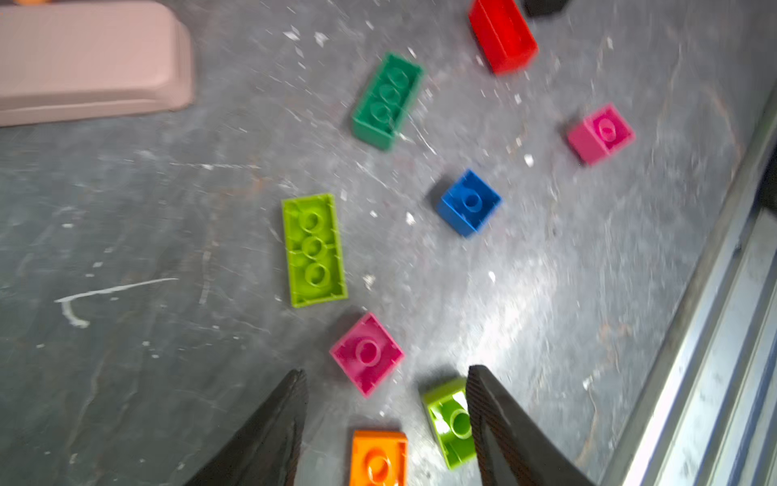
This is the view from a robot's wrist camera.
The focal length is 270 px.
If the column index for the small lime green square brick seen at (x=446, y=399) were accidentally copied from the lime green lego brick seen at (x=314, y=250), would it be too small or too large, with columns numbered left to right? too small
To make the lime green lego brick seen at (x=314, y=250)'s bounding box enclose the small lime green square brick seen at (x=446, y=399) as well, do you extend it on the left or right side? right
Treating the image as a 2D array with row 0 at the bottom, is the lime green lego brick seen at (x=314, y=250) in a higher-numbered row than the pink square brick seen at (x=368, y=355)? yes
